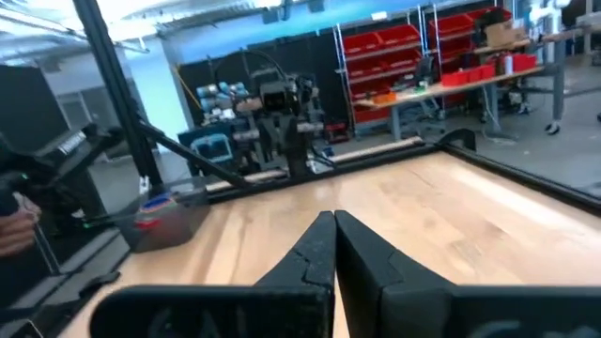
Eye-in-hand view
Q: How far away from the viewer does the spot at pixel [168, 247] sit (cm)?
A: 58.2cm
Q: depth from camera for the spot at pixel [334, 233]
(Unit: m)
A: 0.086m
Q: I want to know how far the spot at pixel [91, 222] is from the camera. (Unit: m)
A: 0.809m
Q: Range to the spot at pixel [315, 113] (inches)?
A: 23.4in
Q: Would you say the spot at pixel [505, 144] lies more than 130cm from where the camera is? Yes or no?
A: Yes
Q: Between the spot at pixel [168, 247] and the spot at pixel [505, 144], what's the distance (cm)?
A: 320.1cm
